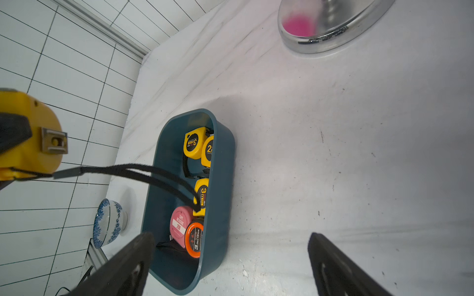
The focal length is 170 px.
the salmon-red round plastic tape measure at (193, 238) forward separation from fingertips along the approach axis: 0.105 meters
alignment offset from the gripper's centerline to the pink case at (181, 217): left: 0.090 meters, down: 0.151 meters
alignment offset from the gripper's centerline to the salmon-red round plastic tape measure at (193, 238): left: 0.058 meters, down: 0.140 meters
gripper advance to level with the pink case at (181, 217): 0.154 meters
